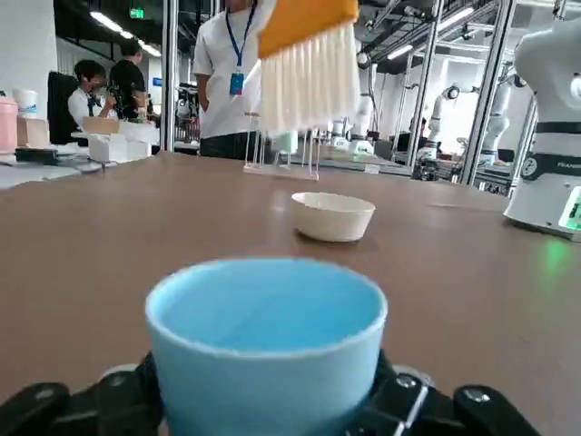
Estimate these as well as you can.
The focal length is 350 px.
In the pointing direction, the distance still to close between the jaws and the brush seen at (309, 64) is 21 cm.
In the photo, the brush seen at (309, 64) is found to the right of the gripper.
